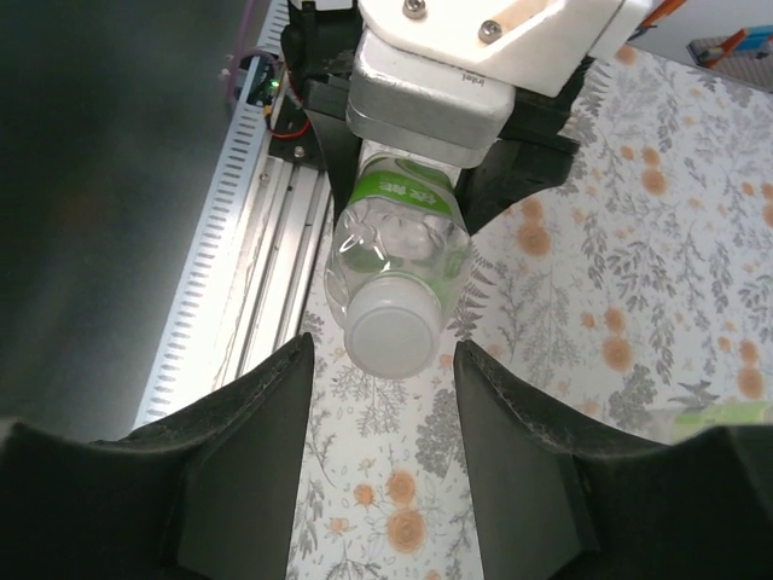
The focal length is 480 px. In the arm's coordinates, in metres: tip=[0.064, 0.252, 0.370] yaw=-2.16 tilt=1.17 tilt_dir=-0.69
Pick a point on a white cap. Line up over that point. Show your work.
White cap: at (393, 329)
Spot straight below the gripper: (379, 352)
Error right in the picture: about 0.003 m
Error up in the picture: about 0.007 m
Picture right, in the arm's axes = (cos(yaw), sin(yaw)) = (cos(-2.16), sin(-2.16)) = (-0.556, -0.831)
Picture up, in the arm's axes = (-sin(yaw), cos(yaw)) = (0.831, -0.556)
Move = error right * picture right + error up * picture up = 0.003 * (-0.556, -0.831) + 0.007 * (0.831, -0.556) = (0.004, -0.006) m
New position = tip + move = (0.064, 0.252) + (0.004, -0.006) = (0.068, 0.246) m
Distance to move = sqrt(0.004^2 + (-0.006)^2) = 0.007 m
Lined up to begin with (within 0.02 m)? 0.007 < 0.02, so yes
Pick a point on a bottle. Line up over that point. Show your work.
Bottle: at (401, 253)
Spot straight below the gripper: (379, 352)
Error right in the picture: about 0.013 m
Error up in the picture: about 0.042 m
Picture right, in the arm's axes = (cos(yaw), sin(yaw)) = (cos(-2.16), sin(-2.16)) = (-0.556, -0.831)
Picture up, in the arm's axes = (-sin(yaw), cos(yaw)) = (0.831, -0.556)
Move = error right * picture right + error up * picture up = 0.013 * (-0.556, -0.831) + 0.042 * (0.831, -0.556) = (0.028, -0.034) m
New position = tip + move = (0.064, 0.252) + (0.028, -0.034) = (0.092, 0.218) m
Distance to move = sqrt(0.028^2 + (-0.034)^2) = 0.044 m
Lined up to begin with (within 0.02 m)? 0.044 >= 0.02, so no
